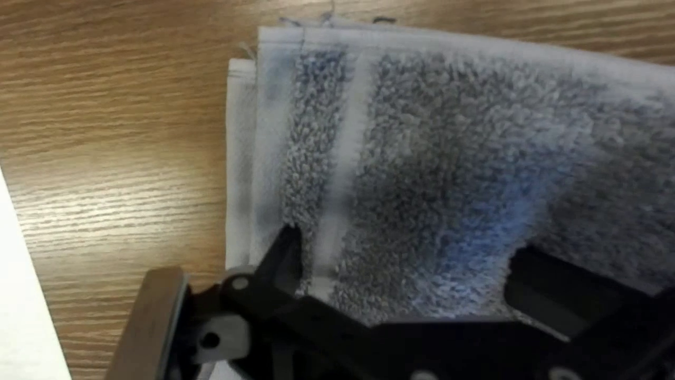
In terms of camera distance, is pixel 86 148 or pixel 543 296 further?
pixel 86 148

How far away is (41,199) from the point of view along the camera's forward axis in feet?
0.63

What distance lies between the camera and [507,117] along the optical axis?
0.412ft

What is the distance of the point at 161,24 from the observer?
0.510 ft

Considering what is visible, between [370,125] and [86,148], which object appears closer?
[370,125]

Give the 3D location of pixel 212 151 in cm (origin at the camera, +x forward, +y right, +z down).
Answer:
(16.6, -5.4, -1.7)

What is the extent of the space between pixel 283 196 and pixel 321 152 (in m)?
0.02

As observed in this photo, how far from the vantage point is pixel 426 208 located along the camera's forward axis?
0.461 feet

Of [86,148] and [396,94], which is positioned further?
[86,148]

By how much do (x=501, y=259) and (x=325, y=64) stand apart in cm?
9.6

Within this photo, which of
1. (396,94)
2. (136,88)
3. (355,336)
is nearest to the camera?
(355,336)

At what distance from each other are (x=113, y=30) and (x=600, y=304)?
20.1cm

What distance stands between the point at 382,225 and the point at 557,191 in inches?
2.38

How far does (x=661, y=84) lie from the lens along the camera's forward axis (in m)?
0.12

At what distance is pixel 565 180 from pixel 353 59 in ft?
0.27

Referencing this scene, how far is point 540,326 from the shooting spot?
0.281 feet

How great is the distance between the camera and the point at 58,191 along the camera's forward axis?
7.42 inches

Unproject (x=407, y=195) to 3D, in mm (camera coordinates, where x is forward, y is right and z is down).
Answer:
(141, 25, 1)

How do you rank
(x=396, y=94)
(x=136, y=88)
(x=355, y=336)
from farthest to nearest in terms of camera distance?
(x=136, y=88)
(x=396, y=94)
(x=355, y=336)

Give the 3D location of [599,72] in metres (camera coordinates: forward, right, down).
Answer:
(0.118, 0.080, -0.036)

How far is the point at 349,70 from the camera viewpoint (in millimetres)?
133

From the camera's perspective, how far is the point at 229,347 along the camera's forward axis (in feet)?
0.33

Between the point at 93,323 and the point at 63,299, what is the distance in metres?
0.02
